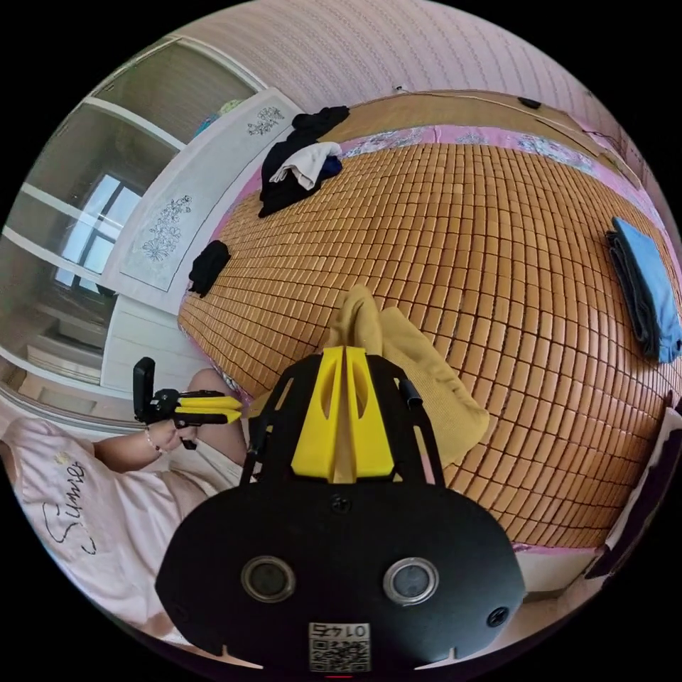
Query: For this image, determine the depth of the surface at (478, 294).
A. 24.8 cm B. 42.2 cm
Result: A. 24.8 cm
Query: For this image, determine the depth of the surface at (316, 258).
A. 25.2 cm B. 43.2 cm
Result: B. 43.2 cm
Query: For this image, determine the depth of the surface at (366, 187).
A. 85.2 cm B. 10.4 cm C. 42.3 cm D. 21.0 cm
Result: C. 42.3 cm
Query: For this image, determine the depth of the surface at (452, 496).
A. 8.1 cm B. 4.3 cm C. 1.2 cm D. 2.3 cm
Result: B. 4.3 cm
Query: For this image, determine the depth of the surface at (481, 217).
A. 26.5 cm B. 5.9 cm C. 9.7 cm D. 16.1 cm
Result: A. 26.5 cm
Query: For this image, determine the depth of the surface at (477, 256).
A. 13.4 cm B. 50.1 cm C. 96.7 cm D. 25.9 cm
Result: D. 25.9 cm
